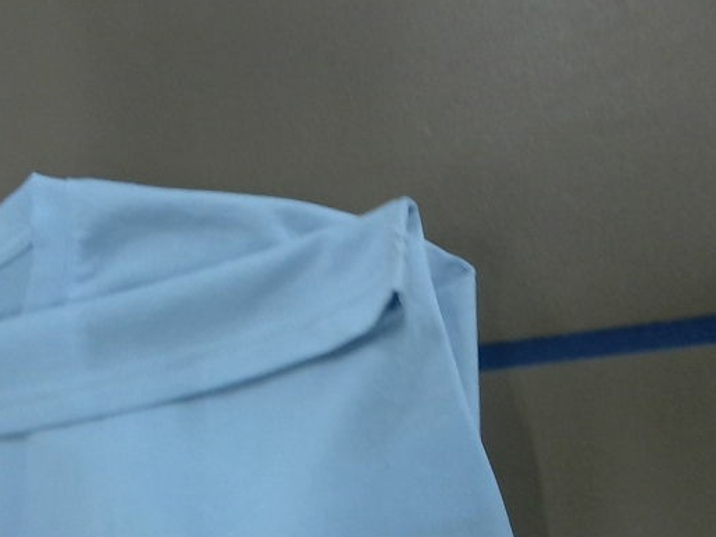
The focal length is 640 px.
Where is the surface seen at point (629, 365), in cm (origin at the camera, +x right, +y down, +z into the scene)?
(9.3, 3.3, 22.5)

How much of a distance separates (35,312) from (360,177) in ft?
0.483

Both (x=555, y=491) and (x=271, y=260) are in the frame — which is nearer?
(x=555, y=491)

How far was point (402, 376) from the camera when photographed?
230mm

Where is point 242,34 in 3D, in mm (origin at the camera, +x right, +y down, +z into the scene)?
(-48, -97, 265)

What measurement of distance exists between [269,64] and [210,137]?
3.8 centimetres

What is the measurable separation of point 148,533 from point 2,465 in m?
0.072

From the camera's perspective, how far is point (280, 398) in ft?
0.787

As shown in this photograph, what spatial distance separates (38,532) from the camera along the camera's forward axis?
0.251 m

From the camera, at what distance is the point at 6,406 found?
259 millimetres

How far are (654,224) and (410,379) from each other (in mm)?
100

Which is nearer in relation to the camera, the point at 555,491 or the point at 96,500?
the point at 555,491

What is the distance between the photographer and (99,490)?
0.248 metres

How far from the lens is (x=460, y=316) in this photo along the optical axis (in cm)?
22.9

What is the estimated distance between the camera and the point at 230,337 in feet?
0.805

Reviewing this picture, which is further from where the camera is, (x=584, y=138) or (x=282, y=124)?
(x=282, y=124)

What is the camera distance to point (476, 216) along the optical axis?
240 mm

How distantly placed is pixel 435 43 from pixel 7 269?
20.1 cm

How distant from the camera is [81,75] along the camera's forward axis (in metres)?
0.277

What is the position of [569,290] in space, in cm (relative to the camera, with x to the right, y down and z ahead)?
(7.5, 0.8, 23.1)

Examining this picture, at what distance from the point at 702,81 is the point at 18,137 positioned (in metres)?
0.276
